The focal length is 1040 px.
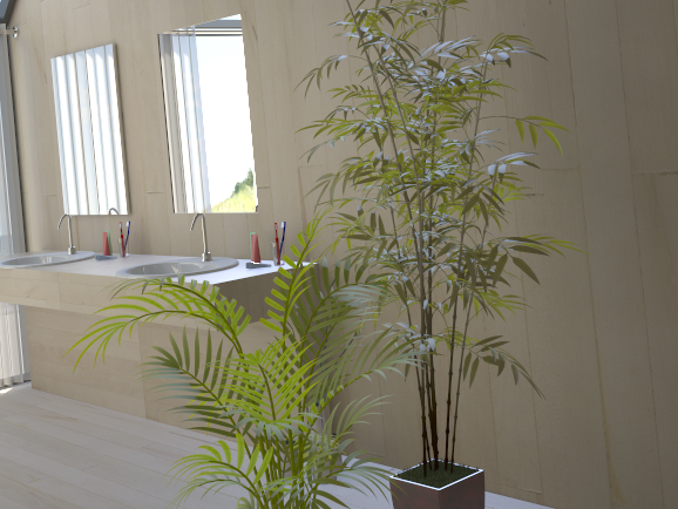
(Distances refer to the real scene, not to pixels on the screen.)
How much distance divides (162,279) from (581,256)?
1.51 meters

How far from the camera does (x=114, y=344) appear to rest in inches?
208

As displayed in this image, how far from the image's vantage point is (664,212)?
122 inches

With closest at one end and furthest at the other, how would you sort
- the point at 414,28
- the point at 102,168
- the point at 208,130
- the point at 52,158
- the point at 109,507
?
the point at 414,28
the point at 109,507
the point at 208,130
the point at 102,168
the point at 52,158

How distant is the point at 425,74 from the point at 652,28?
681 millimetres

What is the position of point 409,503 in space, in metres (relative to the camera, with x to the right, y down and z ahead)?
(0.20, 0.72, 3.13)

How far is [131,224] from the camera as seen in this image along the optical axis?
5261mm

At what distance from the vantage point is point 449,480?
3.09 m

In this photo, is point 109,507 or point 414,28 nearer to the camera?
point 414,28

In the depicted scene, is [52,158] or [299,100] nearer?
[299,100]

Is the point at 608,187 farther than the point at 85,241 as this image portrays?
No

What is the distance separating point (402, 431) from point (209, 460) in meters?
1.64

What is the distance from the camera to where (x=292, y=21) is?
4155mm

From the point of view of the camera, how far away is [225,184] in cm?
465

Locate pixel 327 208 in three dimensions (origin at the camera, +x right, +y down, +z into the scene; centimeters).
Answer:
(-4, -19, 416)

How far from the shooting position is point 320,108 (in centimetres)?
411

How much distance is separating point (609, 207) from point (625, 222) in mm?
70

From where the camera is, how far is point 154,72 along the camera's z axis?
194 inches

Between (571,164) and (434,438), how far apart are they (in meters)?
0.95

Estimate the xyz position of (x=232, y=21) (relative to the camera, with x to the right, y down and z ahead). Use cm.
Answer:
(-46, -101, 445)

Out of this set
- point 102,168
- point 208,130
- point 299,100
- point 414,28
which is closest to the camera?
point 414,28

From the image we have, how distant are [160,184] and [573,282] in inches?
92.6

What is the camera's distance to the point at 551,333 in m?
3.46
